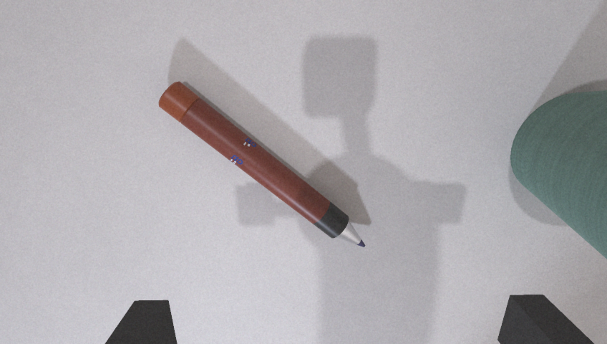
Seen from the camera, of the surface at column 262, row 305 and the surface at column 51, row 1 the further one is the surface at column 262, row 305.
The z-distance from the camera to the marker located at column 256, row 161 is 17.0 centimeters.
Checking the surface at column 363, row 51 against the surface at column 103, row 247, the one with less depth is the surface at column 363, row 51.
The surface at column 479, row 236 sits 20.8 centimeters from the camera.
